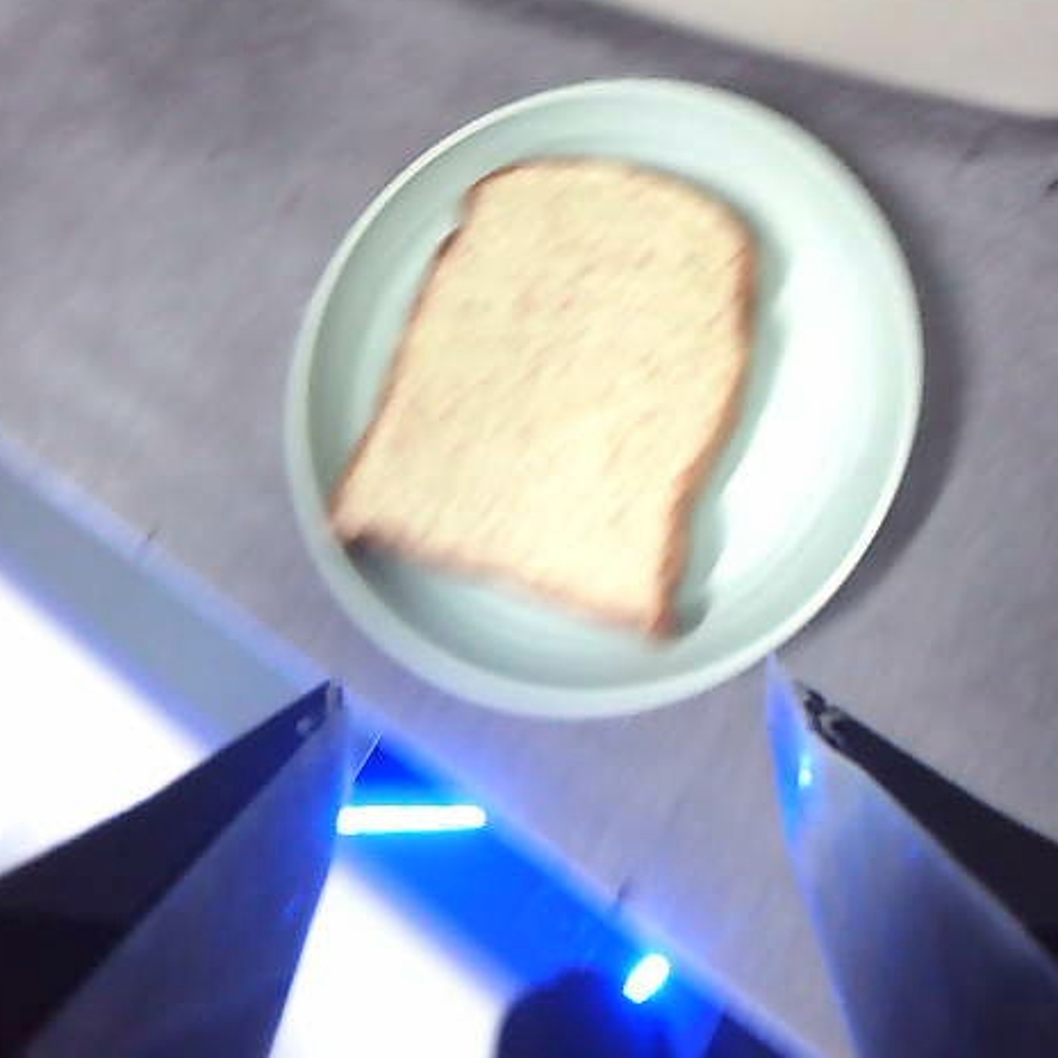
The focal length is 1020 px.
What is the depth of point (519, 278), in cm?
33.0
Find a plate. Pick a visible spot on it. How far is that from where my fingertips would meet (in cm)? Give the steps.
Where the fingertips would meet: pixel (565, 706), depth: about 13.4 cm
Plate: pixel (845, 401), depth: about 30.2 cm
Forward = object depth - fingertip depth = 30.2 - 13.4 = 16.8 cm
Right of the fingertips: about 8.2 cm
Down from the fingertips: about -5.7 cm
Straight-line distance = sqrt(forward^2 + right^2 + down^2) = sqrt(16.8^2 + 8.2^2 + (-5.7)^2) = 19.5 cm
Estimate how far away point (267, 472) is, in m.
0.376
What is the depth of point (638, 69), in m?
0.351
